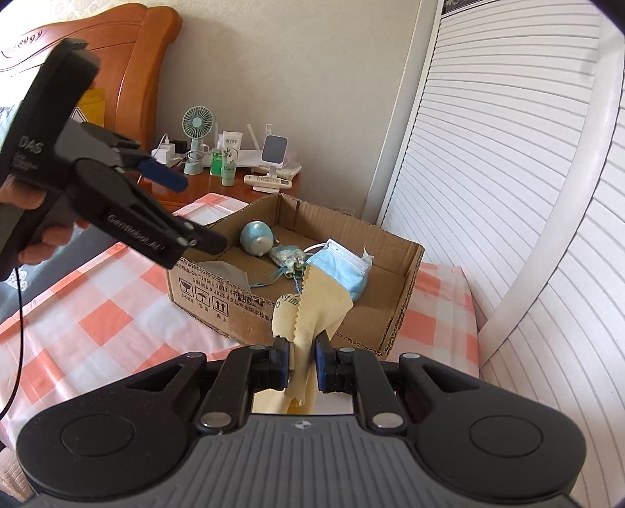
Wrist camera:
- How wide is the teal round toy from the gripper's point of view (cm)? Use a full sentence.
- In reality, the teal round toy is 4.8 cm wide.
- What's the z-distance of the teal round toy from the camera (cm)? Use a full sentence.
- The teal round toy sits 39.1 cm from the camera.
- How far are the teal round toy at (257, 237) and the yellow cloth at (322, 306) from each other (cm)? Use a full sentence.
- The segment joining the teal round toy at (257, 237) and the yellow cloth at (322, 306) has a length of 27.1 cm.
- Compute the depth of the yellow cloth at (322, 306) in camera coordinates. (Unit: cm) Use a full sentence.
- Seen from the camera, the yellow cloth at (322, 306) lies at a depth of 13.7 cm.
